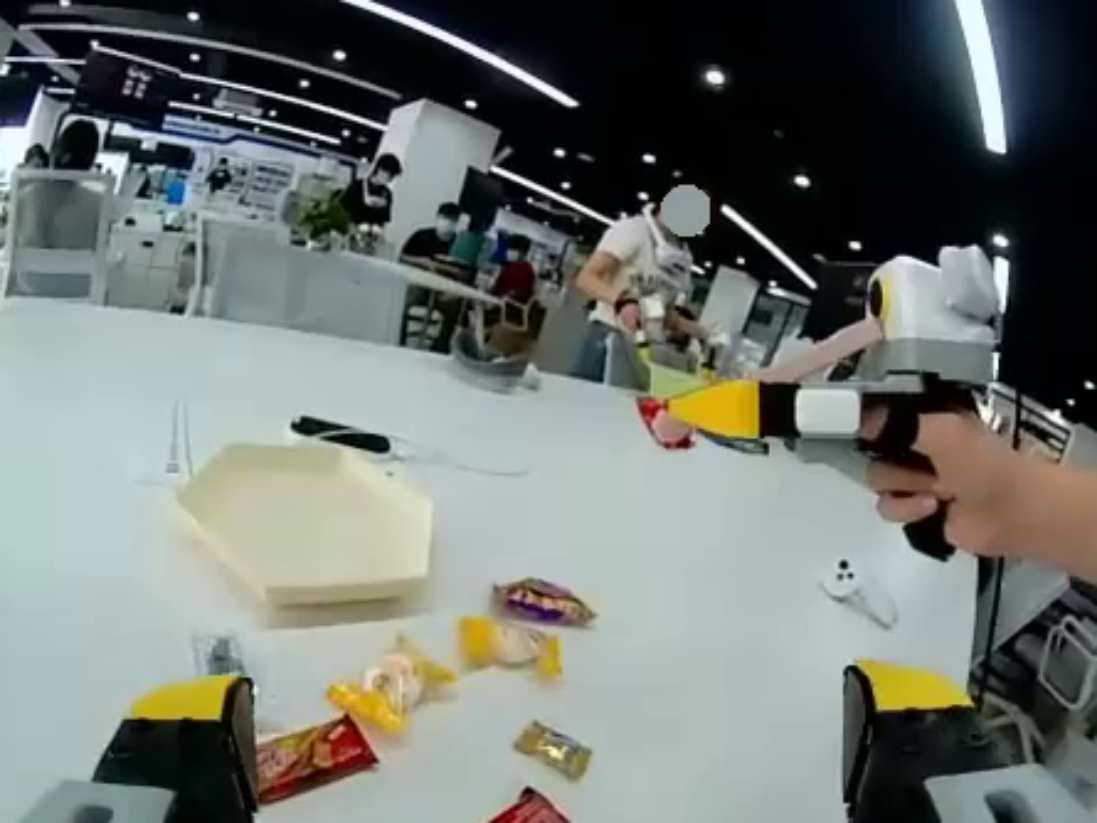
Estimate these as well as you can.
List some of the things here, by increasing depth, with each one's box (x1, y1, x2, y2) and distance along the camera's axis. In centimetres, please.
- red candy bar: [256, 715, 377, 803], 19.0 cm
- small gold candy: [515, 720, 592, 779], 26.5 cm
- yellow wrapped candy: [328, 636, 456, 734], 26.9 cm
- yellow wrapped candy: [459, 616, 562, 678], 33.5 cm
- purple candy: [493, 577, 597, 626], 39.4 cm
- beige hexagonal tray: [177, 444, 431, 604], 39.7 cm
- white game controller: [821, 559, 897, 628], 61.4 cm
- gray office chair: [185, 209, 291, 323], 87.1 cm
- green potted plant: [301, 195, 350, 241], 280.3 cm

